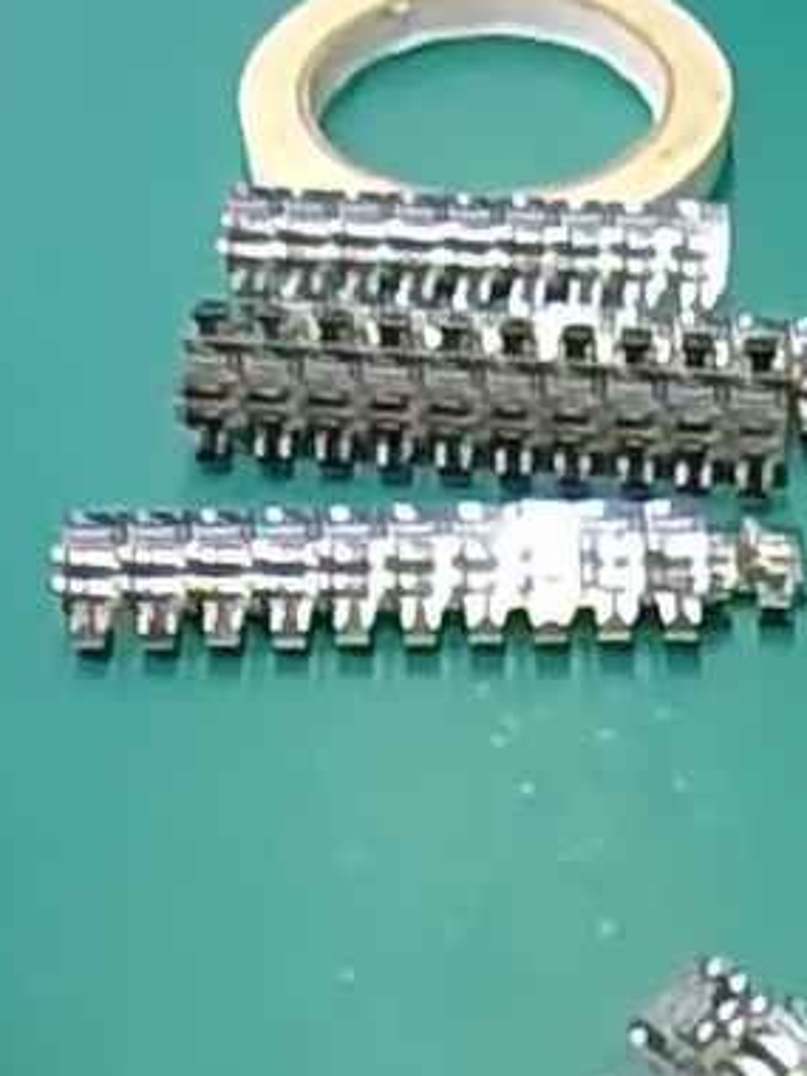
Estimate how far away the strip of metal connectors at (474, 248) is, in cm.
41.2
